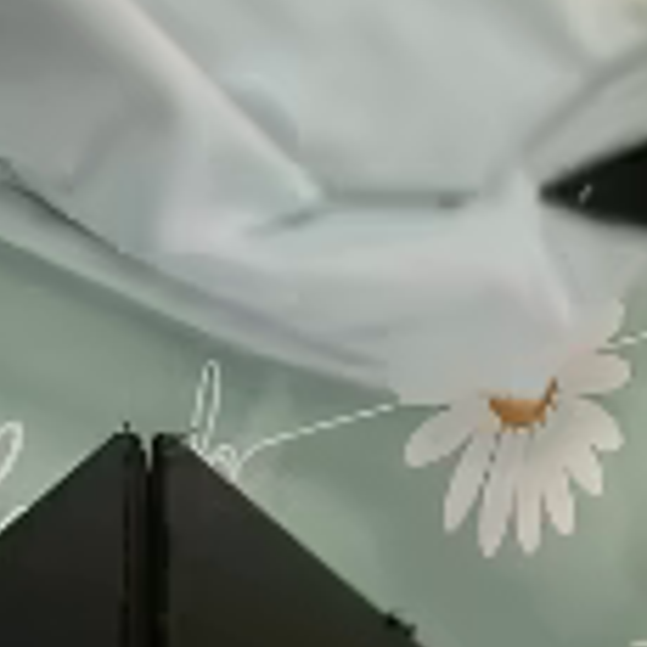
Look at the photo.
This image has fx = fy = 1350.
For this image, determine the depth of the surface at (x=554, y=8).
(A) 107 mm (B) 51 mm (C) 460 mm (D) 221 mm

C

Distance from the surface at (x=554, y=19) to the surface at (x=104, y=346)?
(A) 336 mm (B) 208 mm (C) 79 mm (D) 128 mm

B

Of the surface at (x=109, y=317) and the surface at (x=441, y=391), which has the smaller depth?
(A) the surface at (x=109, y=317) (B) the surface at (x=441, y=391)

A

